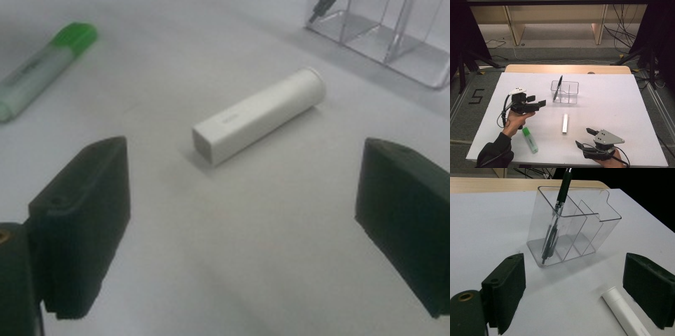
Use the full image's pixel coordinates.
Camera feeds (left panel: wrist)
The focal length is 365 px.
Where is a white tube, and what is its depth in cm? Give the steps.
Position in the image: (259, 114)
Endpoints: (249, 96), (269, 133)
Span in the image = sqrt((269 - 249)**2 + (133 - 96)**2) = 42 px
Real span ~ 2.5 cm
Distance = focal length * real span / span in the image = 365 * 2.5 / 42 = 21.7 cm
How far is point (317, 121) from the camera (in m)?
0.23
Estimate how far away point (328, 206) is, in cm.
18.7
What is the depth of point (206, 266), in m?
0.16
